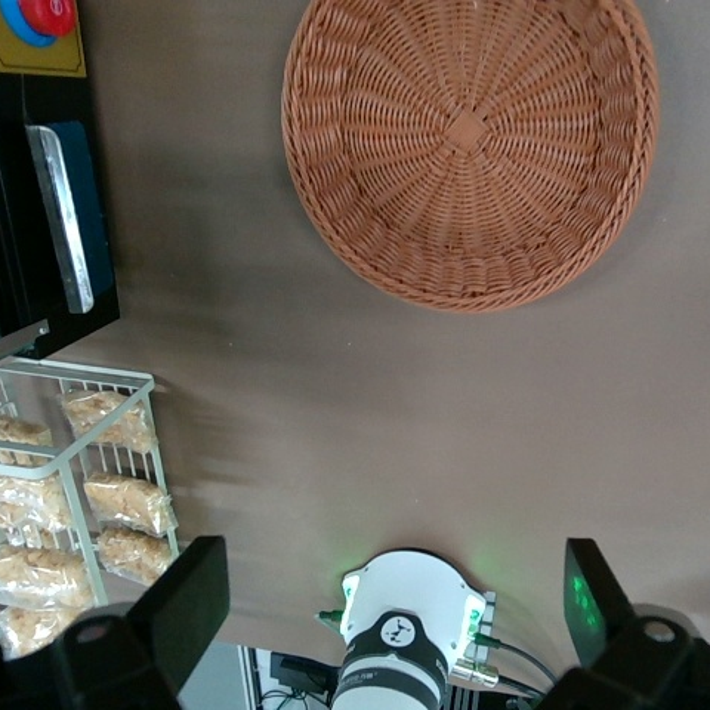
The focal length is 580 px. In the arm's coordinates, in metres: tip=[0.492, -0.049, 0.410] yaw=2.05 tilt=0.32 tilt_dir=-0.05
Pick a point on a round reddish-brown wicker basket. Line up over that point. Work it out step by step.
Round reddish-brown wicker basket: at (471, 139)
Where the gripper would land: (498, 236)
Offset right in the picture ≈ -0.025 m
Offset up in the picture ≈ 0.083 m
Picture right, in the arm's axes = (cos(yaw), sin(yaw)) = (cos(2.05), sin(2.05)) = (-0.461, 0.887)
Picture up, in the arm's axes = (-sin(yaw), cos(yaw)) = (-0.887, -0.461)
Move = offset right * picture right + offset up * picture up = -0.025 * (-0.461, 0.887) + 0.083 * (-0.887, -0.461) = (-0.062, -0.060) m
New position = tip + move = (0.492, -0.049) + (-0.062, -0.060) = (0.430, -0.109) m
Length of the move = sqrt((-0.062)^2 + (-0.060)^2) = 0.086 m
Already lined up (within 0.02 m)? 0.086 >= 0.02, so no
